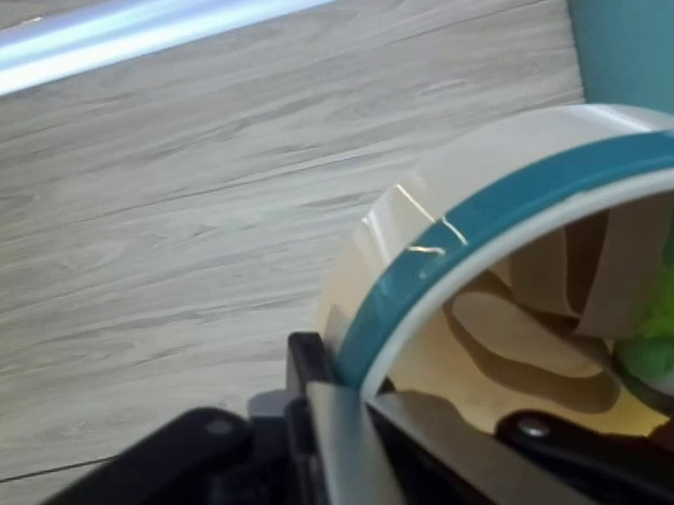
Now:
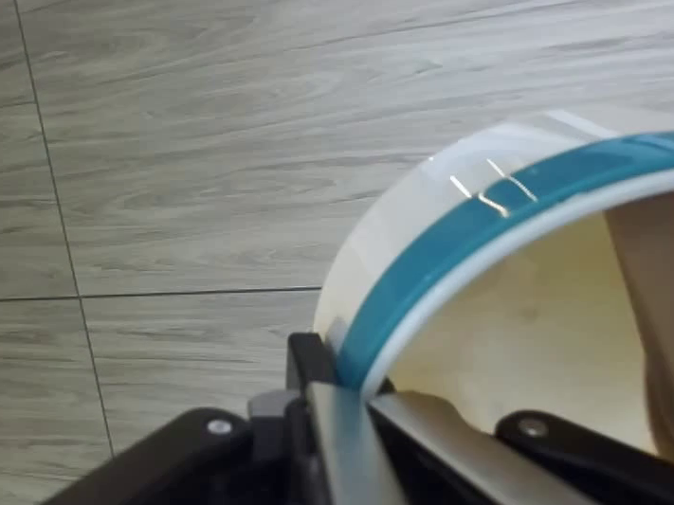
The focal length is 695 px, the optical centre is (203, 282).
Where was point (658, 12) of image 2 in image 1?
[381, 172]
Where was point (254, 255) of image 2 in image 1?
[62, 429]
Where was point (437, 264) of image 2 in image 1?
moved
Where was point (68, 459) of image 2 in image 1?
out of view
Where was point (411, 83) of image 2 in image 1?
[192, 245]
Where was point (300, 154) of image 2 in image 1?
[97, 321]
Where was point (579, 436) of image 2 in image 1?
on the gripper
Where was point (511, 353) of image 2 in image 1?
out of view
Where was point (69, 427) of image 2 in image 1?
out of view
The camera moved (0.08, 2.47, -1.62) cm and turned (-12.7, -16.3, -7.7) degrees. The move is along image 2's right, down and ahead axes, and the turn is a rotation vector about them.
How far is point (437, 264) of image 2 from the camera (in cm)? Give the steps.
In image 1: it moved, so can't triangulate
Depth by eye: about 12.5 cm
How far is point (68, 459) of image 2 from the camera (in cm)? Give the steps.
In image 1: out of view, so can't triangulate
Depth by eye: about 200.3 cm
